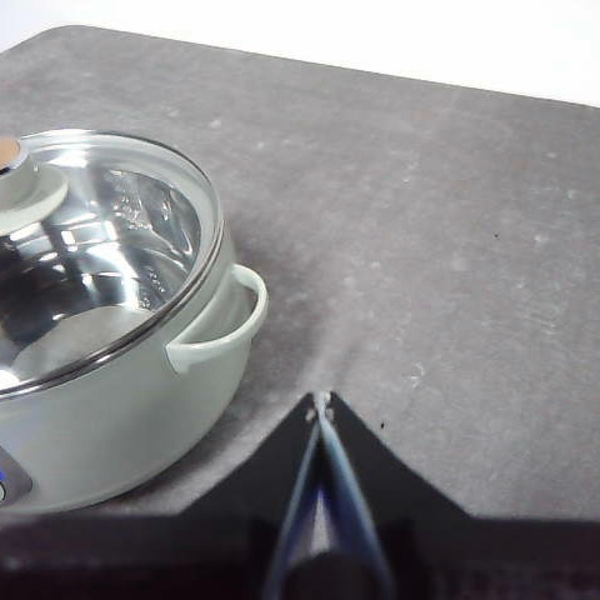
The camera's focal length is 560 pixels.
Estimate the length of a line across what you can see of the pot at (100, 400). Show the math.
Actual size ≈ 25.1 cm
Opposite edges: (90, 130), (90, 504)
Size in pixels = 504 − 130 = 374 px
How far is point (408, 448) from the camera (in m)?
0.384
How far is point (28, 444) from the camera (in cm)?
29.0
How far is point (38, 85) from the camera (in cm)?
78.9
